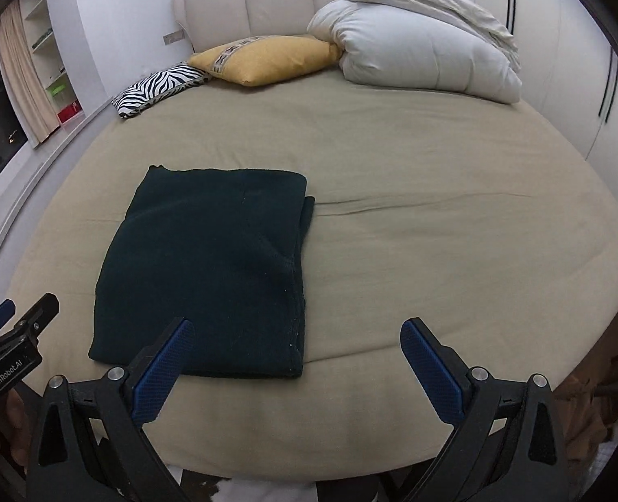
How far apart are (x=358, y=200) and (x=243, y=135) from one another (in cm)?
25.1

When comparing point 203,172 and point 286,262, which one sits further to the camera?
point 203,172

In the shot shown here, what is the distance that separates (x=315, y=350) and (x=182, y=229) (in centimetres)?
18.6

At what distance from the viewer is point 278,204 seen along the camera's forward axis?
0.874ft

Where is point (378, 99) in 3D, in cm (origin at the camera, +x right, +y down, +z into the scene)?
(15.9, -33.8, 47.5)

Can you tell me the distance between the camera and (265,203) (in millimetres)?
269

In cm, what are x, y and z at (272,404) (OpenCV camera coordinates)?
(-2.8, 12.4, 17.5)

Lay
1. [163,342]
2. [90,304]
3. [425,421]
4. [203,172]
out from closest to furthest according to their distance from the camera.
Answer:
[163,342]
[425,421]
[90,304]
[203,172]

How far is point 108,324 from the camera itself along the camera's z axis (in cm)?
19.0

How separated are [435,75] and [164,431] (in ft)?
2.668

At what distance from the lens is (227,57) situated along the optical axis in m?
0.534

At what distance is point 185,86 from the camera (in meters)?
0.623

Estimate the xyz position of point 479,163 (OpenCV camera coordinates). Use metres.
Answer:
(0.300, -0.152, 0.346)

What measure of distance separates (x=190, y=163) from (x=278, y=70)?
38.0 centimetres

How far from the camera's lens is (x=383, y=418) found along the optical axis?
164mm

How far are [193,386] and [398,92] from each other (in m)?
0.684

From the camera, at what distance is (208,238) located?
24.2 centimetres

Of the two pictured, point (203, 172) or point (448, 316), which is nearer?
point (448, 316)

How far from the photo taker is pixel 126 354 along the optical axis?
17.7 centimetres

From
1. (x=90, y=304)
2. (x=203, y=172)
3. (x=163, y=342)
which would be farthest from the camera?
(x=203, y=172)

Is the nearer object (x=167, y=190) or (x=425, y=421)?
(x=425, y=421)

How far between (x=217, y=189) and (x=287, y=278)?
0.522 ft

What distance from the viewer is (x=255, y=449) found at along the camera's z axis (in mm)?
152
